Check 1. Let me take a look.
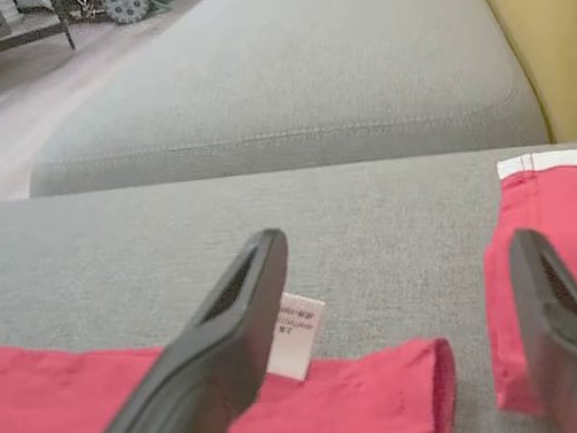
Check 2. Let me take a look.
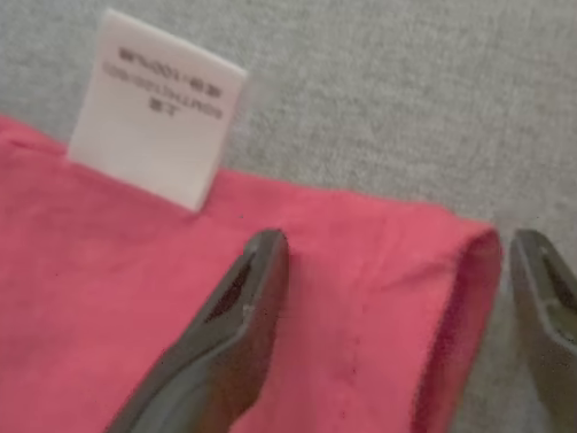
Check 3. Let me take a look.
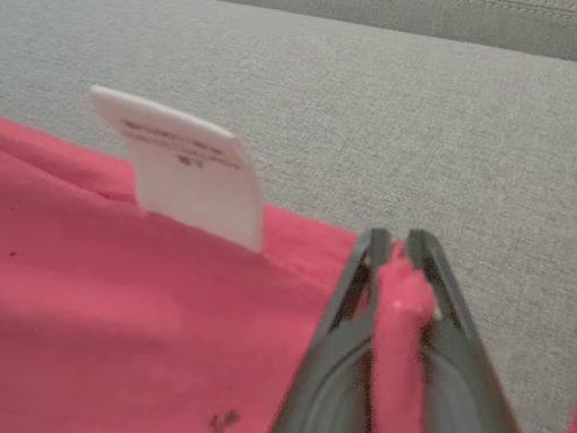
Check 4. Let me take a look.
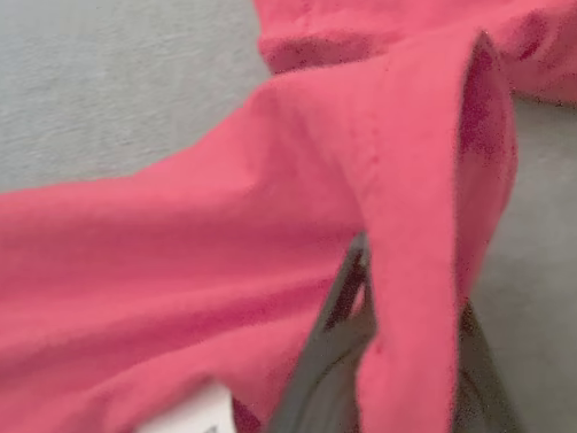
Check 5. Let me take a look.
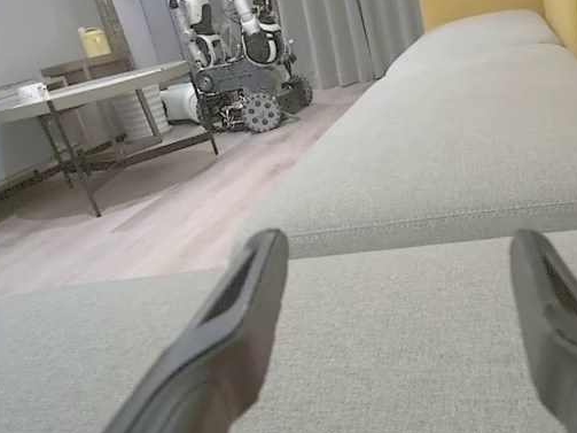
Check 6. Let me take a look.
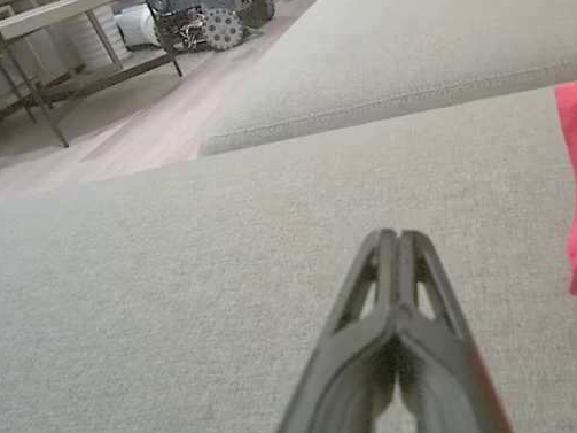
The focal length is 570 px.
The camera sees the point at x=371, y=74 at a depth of 670 mm.
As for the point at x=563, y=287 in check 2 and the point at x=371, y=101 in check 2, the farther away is the point at x=371, y=101 in check 2.
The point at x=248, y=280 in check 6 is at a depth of 313 mm.
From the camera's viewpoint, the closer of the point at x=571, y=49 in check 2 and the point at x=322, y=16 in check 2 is the point at x=571, y=49 in check 2.
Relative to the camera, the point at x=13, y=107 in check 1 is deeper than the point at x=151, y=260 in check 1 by 1689 mm.
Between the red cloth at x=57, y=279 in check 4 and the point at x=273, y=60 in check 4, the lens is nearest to the red cloth at x=57, y=279 in check 4.
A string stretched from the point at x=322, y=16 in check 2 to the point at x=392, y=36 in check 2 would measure 18 mm.
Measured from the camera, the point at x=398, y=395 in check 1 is 200 mm away.
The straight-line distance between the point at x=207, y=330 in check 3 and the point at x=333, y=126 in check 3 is 124 mm.
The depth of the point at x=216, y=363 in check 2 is 83 mm.
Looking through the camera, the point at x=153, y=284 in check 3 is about 172 mm away.
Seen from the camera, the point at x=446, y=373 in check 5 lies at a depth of 303 mm.
